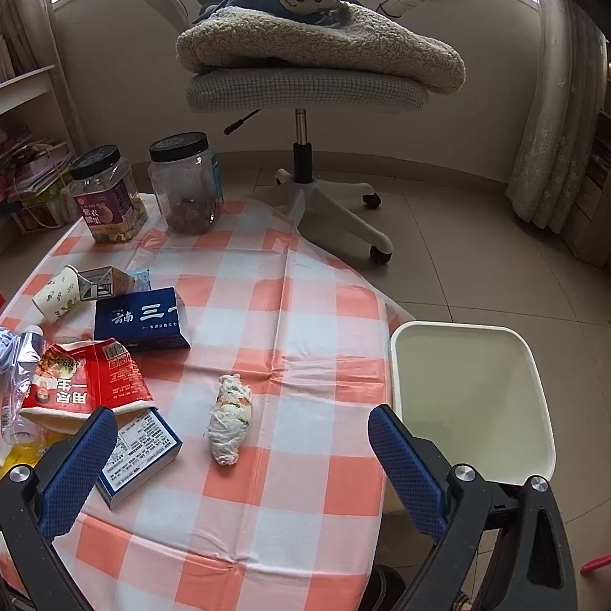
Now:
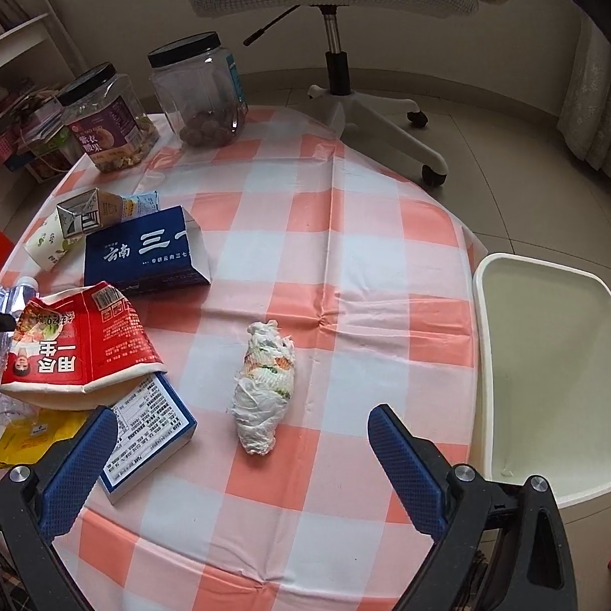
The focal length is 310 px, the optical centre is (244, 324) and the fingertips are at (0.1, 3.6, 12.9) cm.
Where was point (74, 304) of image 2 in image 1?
[86, 353]
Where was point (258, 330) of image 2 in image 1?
[226, 379]
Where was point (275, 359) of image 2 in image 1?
[238, 398]
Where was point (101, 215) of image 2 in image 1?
[114, 287]
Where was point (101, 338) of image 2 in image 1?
[109, 381]
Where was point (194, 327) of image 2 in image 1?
[178, 378]
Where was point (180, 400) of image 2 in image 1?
[169, 427]
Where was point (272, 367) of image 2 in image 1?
[236, 403]
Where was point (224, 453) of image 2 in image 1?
[201, 467]
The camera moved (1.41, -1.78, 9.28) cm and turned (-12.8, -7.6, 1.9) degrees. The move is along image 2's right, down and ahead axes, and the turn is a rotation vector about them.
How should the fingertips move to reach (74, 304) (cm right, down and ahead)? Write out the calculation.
Same point in image 1: (86, 353)
Lens distortion: large, but it has little effect on this depth
Corrected for the turn = (86, 353) rotated by (12.8, 7.6, -1.9) degrees = (134, 288)
Shift in x = 134 - 74 = 60 px
Pixels from centre = 134 - 244 = -110 px
Depth = (focal length × move right - pixels from centre × move ahead) / shift = (310 × 1.41 - (-110) × 9.28) / 60 = (437.1 - (-1020.8)) / 60 = 1457.9 / 60 = 24.3 cm
Right of the camera ≈ -14.9 cm
Down from the camera ≈ -1.7 cm
From the fingertips = (right, down, depth) - fingertips = (-14.9, -1.7, 24.3) - (0.1, 3.6, 12.9) = (-15.0, -5.3, 11.4) cm
Between the fingers? no
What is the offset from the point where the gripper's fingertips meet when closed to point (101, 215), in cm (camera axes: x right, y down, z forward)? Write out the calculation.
Same point in image 1: (114, 287)
Lens distortion: too large to triangulate
Depth ≈ 22.5 cm
Right of the camera ≈ -11.8 cm
Down from the camera ≈ -9.0 cm
From the fingertips = (right, down, depth) - fingertips = (-11.8, -9.0, 22.5) - (0.1, 3.6, 12.9) = (-11.9, -12.6, 9.6) cm
Between the fingers? no
